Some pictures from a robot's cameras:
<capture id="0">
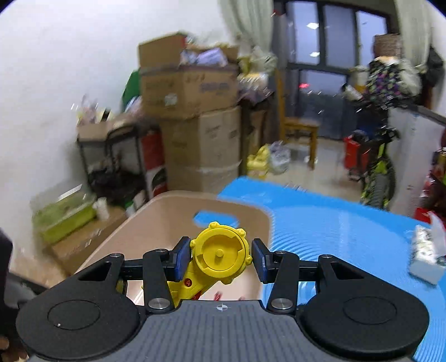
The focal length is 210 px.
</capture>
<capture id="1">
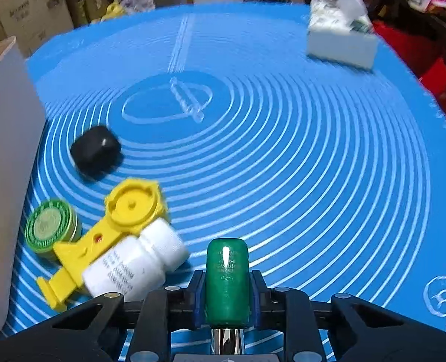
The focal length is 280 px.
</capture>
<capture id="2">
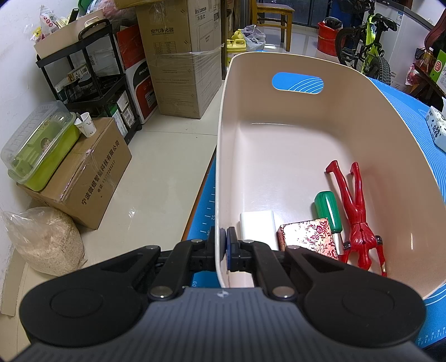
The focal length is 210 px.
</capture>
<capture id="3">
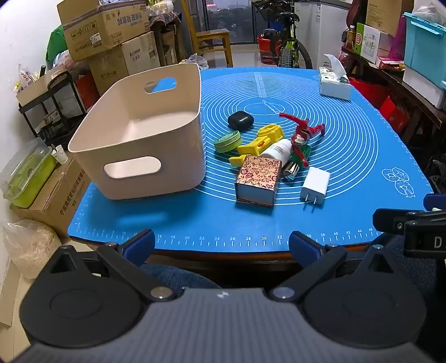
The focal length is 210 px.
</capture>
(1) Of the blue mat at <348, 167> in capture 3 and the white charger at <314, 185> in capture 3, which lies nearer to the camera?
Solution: white charger
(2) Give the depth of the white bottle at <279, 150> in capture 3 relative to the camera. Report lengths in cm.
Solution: 30.1
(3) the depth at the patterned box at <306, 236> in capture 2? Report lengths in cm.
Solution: 18.0
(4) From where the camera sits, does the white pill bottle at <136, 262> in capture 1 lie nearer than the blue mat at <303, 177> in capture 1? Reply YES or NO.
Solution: YES
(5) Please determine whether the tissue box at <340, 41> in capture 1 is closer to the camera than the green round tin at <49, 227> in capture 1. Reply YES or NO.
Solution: NO
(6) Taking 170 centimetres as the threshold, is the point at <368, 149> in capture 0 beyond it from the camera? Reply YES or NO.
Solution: NO
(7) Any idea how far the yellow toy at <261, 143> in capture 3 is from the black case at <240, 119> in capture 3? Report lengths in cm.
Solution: 9.1
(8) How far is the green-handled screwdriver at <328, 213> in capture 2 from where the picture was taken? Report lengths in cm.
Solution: 20.3
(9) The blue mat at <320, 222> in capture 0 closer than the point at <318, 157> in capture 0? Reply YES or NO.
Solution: YES
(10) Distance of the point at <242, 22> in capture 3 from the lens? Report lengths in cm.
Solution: 244.3
